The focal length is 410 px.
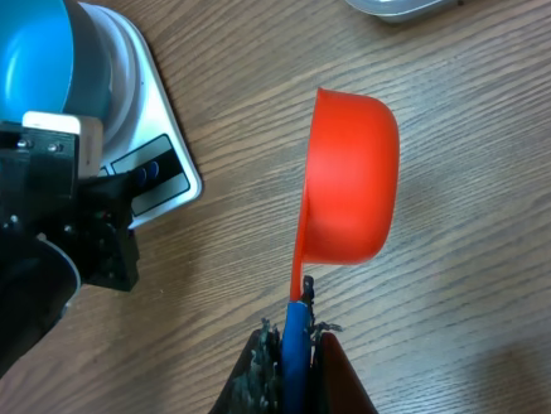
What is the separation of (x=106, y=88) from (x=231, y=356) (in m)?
0.26

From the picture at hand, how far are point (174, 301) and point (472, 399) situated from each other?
272 mm

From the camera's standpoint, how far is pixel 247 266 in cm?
37.3

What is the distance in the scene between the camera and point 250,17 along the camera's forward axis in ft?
1.21

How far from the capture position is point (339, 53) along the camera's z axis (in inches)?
13.38

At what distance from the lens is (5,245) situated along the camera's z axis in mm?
257

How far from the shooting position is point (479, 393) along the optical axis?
30.5 centimetres

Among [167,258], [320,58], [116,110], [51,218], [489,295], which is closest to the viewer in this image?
[51,218]

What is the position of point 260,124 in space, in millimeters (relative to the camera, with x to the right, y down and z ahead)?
(-13, -73, 366)

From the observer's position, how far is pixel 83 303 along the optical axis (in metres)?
0.44

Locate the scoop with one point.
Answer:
[348,179]

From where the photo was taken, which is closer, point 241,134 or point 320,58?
point 320,58

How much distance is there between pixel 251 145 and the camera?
1.212 ft

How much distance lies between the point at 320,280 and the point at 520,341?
0.16m

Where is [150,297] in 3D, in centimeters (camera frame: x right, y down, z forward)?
(-12.0, 8.8, 40.9)

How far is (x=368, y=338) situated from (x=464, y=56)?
0.24 meters

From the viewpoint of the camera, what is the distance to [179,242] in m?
0.40

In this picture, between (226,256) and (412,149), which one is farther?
(226,256)
